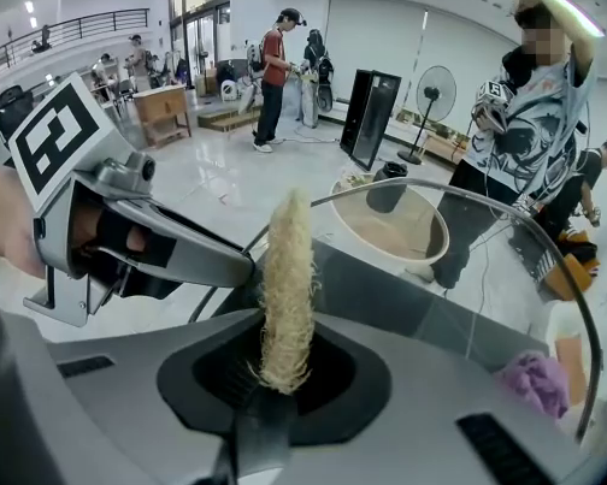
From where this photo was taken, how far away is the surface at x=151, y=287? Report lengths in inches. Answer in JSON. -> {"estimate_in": 5.1}
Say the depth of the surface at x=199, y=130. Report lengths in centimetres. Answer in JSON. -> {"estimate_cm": 235.5}
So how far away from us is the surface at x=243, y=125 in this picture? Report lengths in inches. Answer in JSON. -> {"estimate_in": 102.3}
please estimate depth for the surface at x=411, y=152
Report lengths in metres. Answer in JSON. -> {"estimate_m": 2.527}
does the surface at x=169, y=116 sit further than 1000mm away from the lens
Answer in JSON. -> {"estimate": true}
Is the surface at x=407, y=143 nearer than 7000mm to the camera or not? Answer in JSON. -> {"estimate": true}
